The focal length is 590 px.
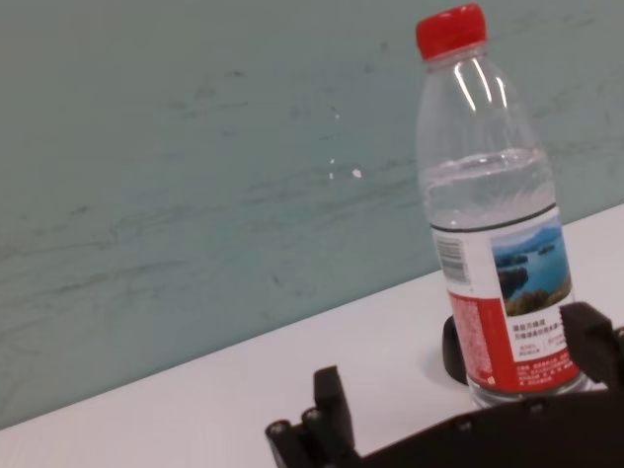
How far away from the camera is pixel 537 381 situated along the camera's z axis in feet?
0.967

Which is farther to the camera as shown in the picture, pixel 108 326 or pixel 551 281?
pixel 108 326

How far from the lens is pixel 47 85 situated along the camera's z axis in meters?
0.489

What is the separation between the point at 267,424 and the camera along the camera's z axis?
0.410 metres

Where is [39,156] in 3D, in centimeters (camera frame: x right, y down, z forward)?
(-22.4, -6.3, 49.5)

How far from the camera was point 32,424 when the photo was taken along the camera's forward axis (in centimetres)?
51.3

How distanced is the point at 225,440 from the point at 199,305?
0.173 m

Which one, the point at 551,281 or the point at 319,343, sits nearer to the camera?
the point at 551,281

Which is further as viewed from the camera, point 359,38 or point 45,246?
point 359,38

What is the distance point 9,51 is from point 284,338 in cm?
33.0

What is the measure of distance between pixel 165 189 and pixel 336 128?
169mm

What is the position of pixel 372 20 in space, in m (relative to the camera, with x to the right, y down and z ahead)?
(0.057, -0.199, 0.561)

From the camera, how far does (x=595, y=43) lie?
63.5 centimetres

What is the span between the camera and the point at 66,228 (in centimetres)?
51.0

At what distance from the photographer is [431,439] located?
0.137 meters

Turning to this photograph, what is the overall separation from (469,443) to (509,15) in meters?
0.562

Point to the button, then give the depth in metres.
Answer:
(451, 348), 0.397 metres

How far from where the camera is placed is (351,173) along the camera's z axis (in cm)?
57.9

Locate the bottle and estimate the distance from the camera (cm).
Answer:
[494, 209], 27.7 cm
